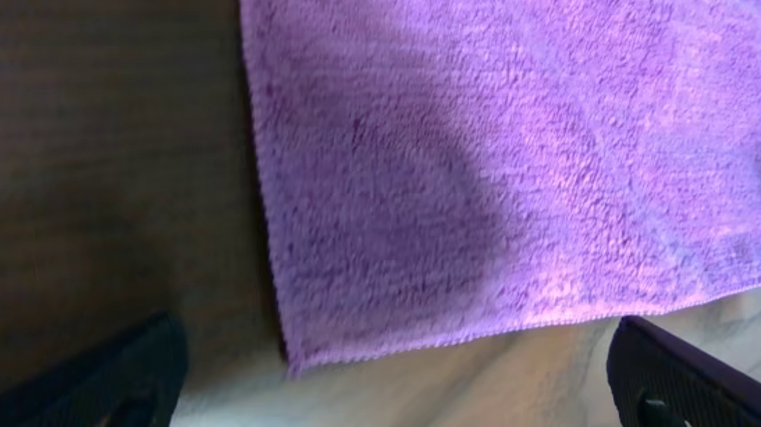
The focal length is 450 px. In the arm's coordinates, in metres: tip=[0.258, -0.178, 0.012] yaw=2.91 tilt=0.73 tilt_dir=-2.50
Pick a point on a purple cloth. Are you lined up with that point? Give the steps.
Purple cloth: at (530, 84)
Where the gripper would land if it went straight down: (341, 314)
Gap right in the image ≈ 0.062 m
Gap up in the image ≈ 0.068 m
Image right, in the arm's axes = (cos(yaw), sin(yaw)) = (cos(2.91), sin(2.91)) = (-0.973, 0.230)
Image up, in the arm's axes = (-sin(yaw), cos(yaw)) = (-0.230, -0.973)
Move = gap right · image right + gap up · image up = 0.062 · (-0.973, 0.230) + 0.068 · (-0.230, -0.973) = (-0.076, -0.052) m
Target = tip + move = (0.258, -0.178) + (-0.076, -0.052) = (0.182, -0.230) m
Length of the move = √((-0.076)² + (-0.052)²) = 0.092 m
Lined up (within 0.02 m)? 0.092 ≥ 0.02, so no
